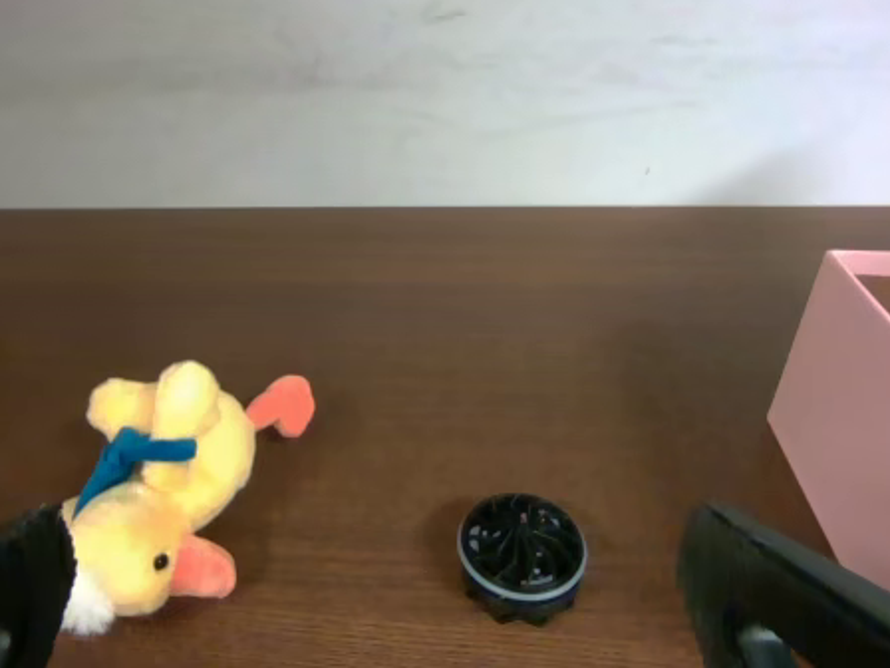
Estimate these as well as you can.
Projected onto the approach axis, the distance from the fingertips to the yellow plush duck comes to 13.8cm.
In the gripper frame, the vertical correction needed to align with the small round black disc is 13.1cm down.
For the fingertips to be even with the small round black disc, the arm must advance 12.1cm.
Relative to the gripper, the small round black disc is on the right.
